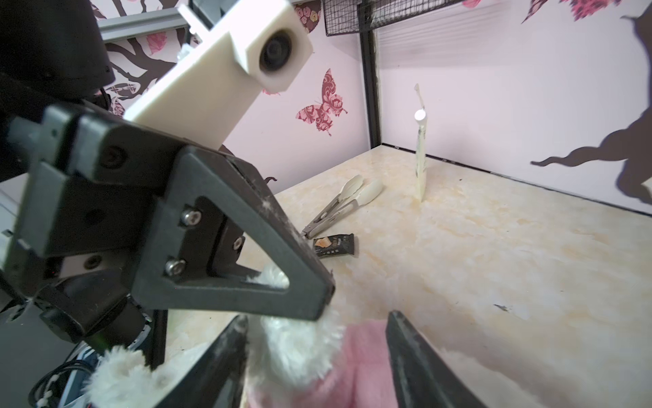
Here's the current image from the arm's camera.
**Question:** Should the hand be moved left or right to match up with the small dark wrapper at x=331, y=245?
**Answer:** That's right.

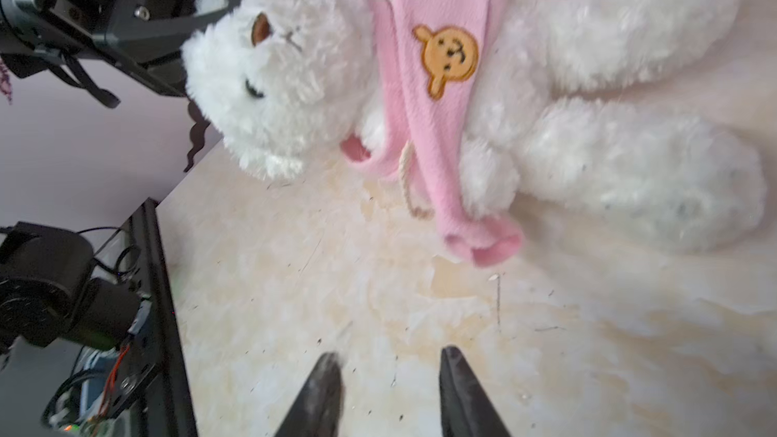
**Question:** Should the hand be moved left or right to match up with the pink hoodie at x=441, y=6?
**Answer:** That's right.

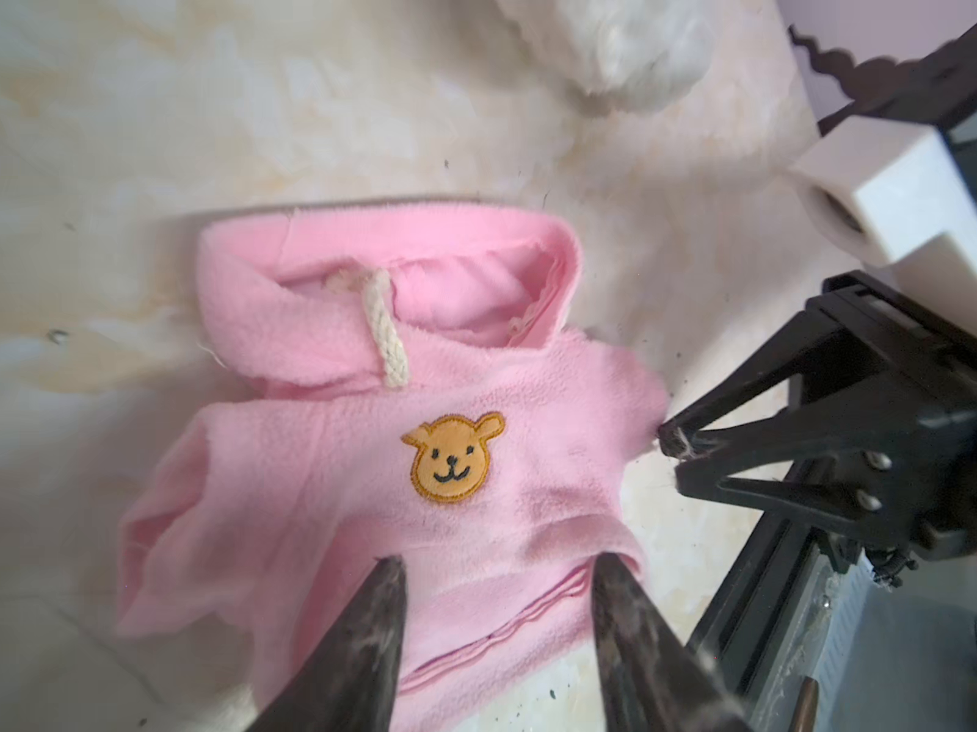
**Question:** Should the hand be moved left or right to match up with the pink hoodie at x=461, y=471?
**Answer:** That's left.

